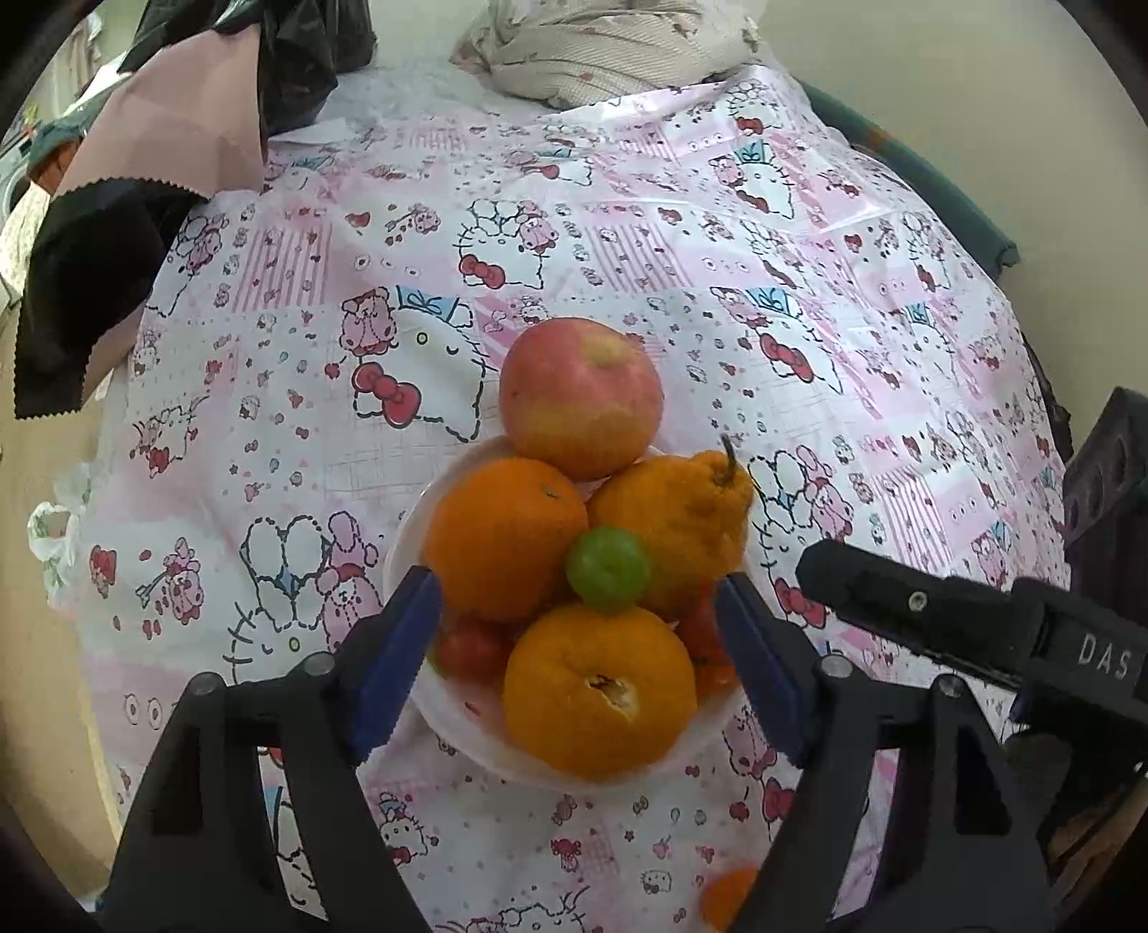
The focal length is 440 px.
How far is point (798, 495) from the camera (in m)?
0.301
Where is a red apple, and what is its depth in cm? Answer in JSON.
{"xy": [580, 393], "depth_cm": 18.7}
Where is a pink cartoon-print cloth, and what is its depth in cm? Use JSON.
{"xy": [328, 329], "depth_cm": 27.4}
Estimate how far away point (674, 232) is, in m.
0.423
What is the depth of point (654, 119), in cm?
58.0
